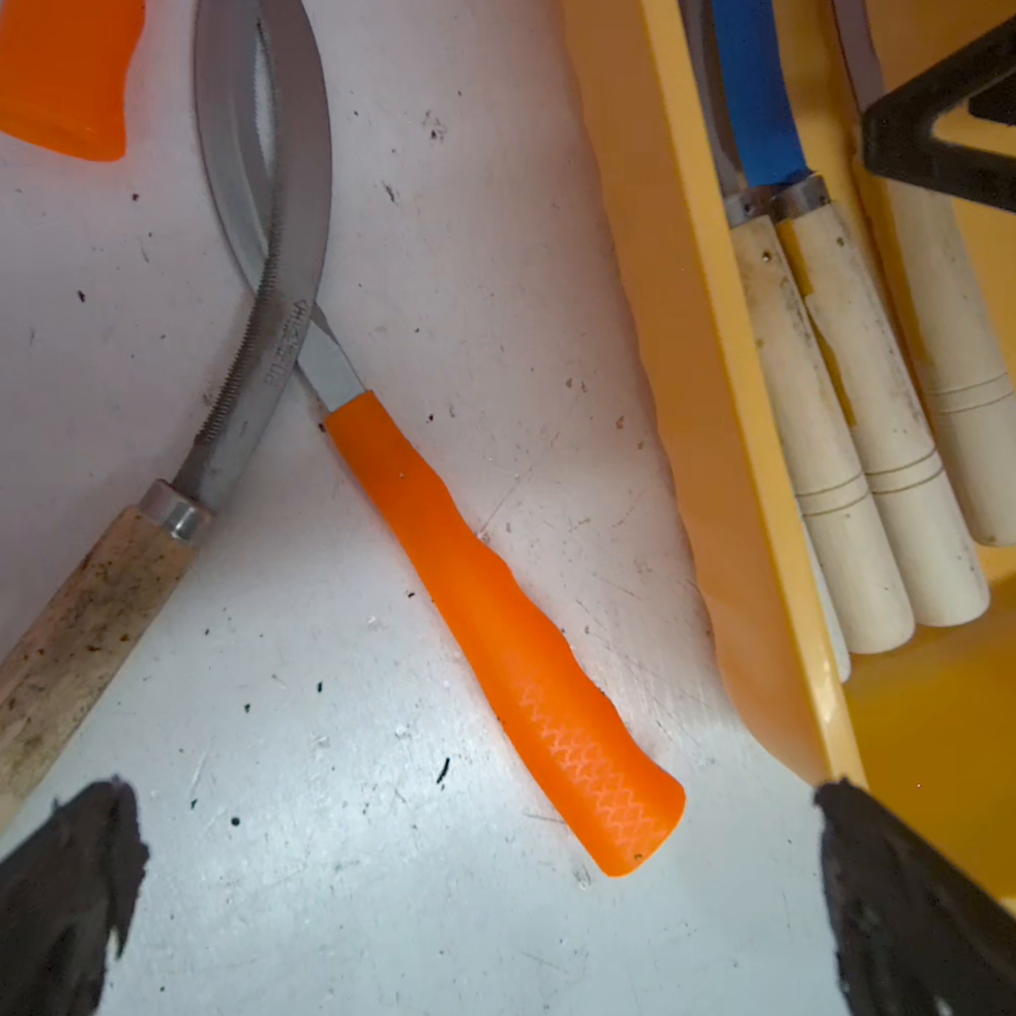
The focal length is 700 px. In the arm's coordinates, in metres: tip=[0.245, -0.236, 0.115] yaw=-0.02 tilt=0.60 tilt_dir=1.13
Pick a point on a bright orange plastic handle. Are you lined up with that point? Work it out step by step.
Bright orange plastic handle: at (499, 626)
Going straight down, the gripper lands at: (363, 651)
Error right in the picture ≈ 0.035 m
Error up in the picture ≈ 0.008 m
Picture right, in the arm's axes = (cos(yaw), sin(yaw)) = (cos(-0.02), sin(-0.02)) = (1.000, -0.020)
Picture up, in the arm's axes = (-sin(yaw), cos(yaw)) = (0.020, 1.000)
Move = error right · picture right + error up · picture up = 0.035 · (1.000, -0.020) + 0.008 · (0.020, 1.000) = (0.035, 0.007) m
Target = tip + move = (0.245, -0.236) + (0.035, 0.007) = (0.280, -0.229) m
Distance to move = √(0.035² + 0.007²) = 0.036 m
Lined up (within 0.02 m)? 0.036 ≥ 0.02, so no
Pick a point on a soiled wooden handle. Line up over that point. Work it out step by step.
Soiled wooden handle: at (69, 649)
Going straight down, the gripper lands at: (363, 651)
Error right in the picture ≈ -0.069 m
Error up in the picture ≈ 0.010 m
Picture right, in the arm's axes = (cos(yaw), sin(yaw)) = (cos(-0.02), sin(-0.02)) = (1.000, -0.020)
Picture up, in the arm's axes = (-sin(yaw), cos(yaw)) = (0.020, 1.000)
Move = error right · picture right + error up · picture up = -0.069 · (1.000, -0.020) + 0.010 · (0.020, 1.000) = (-0.069, 0.011) m
Target = tip + move = (0.245, -0.236) + (-0.069, 0.011) = (0.176, -0.225) m
Distance to move = √((-0.069)² + 0.011²) = 0.070 m
Already lined up (within 0.02 m)? 0.070 ≥ 0.02, so no
